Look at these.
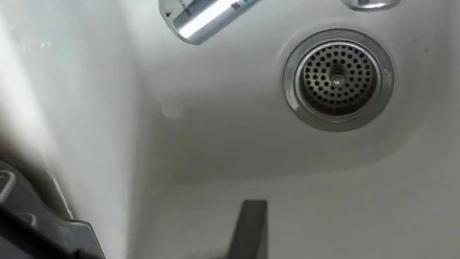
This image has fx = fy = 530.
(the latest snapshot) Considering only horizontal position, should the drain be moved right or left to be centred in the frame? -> Left
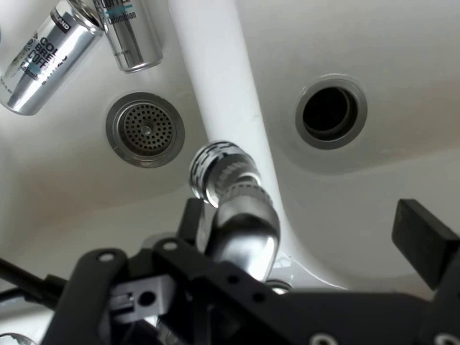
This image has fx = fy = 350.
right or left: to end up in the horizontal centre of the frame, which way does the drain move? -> Right
